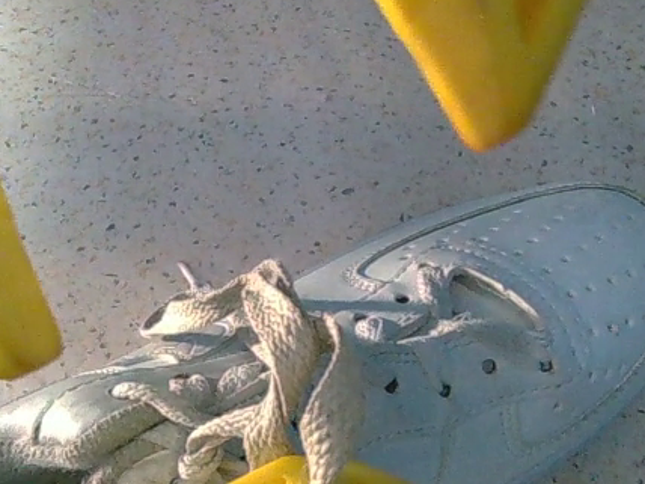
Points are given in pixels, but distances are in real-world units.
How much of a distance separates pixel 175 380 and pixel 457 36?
0.08 metres

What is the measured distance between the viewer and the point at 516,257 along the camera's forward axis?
0.17m

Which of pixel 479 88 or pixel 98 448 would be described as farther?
pixel 98 448

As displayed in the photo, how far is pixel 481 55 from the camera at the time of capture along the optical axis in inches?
2.76

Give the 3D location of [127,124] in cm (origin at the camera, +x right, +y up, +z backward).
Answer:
(-9.6, 5.8, -29.2)

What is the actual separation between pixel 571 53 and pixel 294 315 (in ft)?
0.86

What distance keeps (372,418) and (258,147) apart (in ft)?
0.57

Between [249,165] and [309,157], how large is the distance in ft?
0.09

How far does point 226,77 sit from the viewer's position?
11.97 inches

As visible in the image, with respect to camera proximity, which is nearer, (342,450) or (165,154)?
(342,450)

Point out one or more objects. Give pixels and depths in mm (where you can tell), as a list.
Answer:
- pale lace (276, 340)
- shoe (534, 308): 148 mm

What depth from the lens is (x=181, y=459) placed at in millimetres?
98

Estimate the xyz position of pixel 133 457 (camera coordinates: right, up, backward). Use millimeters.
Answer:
(-34, -39, -103)

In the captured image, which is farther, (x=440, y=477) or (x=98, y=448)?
(x=440, y=477)

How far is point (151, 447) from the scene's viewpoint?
0.10 m

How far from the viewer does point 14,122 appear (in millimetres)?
298

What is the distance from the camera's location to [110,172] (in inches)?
10.85

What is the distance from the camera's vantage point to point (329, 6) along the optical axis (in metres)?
0.33
